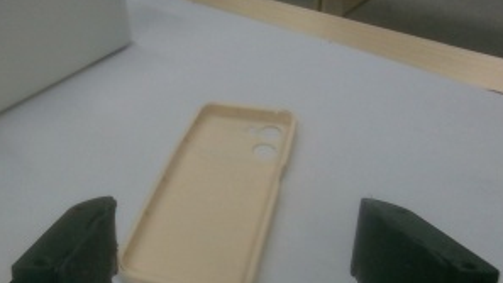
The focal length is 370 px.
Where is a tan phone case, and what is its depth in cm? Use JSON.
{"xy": [214, 204], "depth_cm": 25.0}
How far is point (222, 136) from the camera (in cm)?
29.4
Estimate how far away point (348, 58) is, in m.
0.350
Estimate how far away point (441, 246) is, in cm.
7.2
